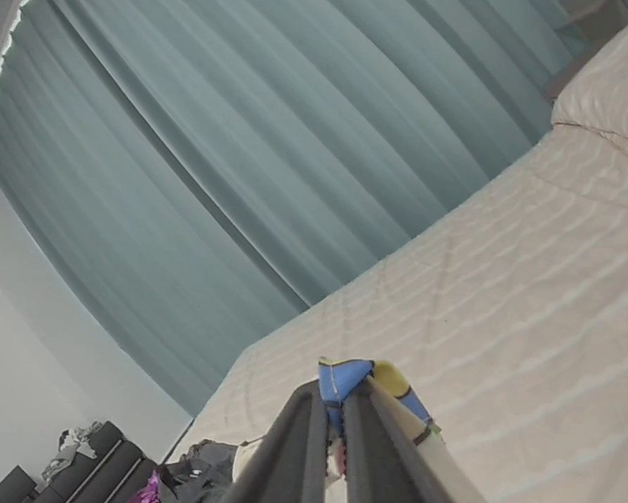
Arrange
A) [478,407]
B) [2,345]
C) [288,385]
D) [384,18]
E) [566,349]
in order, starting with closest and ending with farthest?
1. [566,349]
2. [478,407]
3. [288,385]
4. [384,18]
5. [2,345]

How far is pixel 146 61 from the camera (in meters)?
1.499

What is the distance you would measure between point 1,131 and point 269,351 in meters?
2.571

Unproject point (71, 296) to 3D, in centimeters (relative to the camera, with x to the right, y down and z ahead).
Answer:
(-179.8, 37.6, 243.4)

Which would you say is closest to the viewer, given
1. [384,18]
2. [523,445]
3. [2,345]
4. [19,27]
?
[523,445]

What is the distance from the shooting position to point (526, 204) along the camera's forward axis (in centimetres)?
72.5

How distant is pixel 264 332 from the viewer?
2000 millimetres

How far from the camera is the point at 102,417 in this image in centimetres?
225.4

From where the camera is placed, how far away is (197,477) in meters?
0.702

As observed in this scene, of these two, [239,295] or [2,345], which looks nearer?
[239,295]

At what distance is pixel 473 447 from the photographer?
387 mm

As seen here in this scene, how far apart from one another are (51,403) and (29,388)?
0.622 ft

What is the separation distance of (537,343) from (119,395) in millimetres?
2693

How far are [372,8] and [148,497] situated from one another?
161.6 cm

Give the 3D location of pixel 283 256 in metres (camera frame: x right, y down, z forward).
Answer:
(-0.142, 0.023, 1.723)

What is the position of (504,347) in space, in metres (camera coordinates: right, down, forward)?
(0.266, 0.141, 0.476)

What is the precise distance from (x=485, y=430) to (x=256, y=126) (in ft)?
4.576

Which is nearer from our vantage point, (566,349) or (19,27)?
(566,349)

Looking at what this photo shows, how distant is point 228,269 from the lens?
187.8 cm

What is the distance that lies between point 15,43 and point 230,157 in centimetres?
183.7

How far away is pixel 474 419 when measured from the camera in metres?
0.420

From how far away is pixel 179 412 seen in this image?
2.596m
